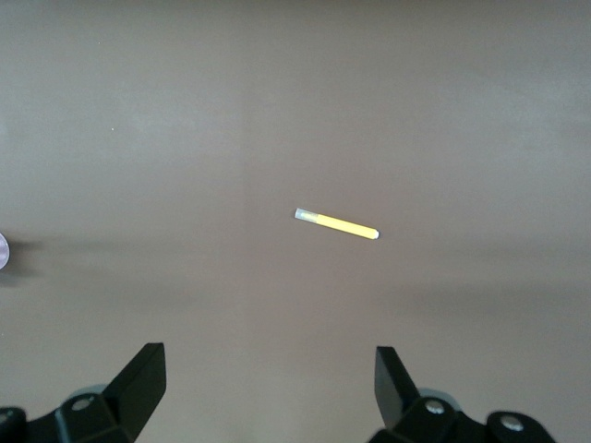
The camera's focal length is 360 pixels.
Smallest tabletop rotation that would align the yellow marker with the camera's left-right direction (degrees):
14
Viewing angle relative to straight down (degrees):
11
